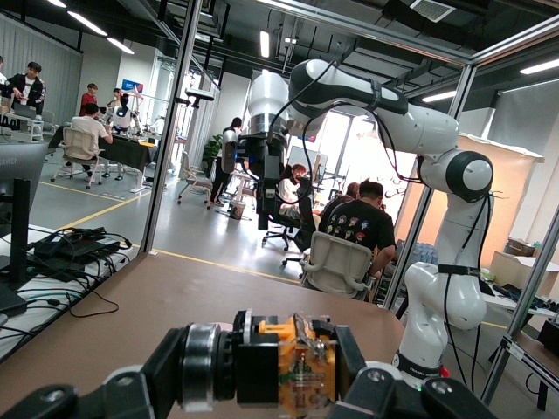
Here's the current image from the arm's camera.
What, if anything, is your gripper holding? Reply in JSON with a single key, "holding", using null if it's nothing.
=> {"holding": null}
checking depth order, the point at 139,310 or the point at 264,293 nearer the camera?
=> the point at 139,310
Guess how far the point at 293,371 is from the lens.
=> around 13.4 cm
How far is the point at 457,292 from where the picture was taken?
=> around 79.6 cm
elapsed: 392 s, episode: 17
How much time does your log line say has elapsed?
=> 392 s
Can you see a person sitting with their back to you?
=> Yes, someone in a dark T-shirt is sitting facing away from me.
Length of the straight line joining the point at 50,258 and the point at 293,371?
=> around 131.5 cm
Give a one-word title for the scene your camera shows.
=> Lab
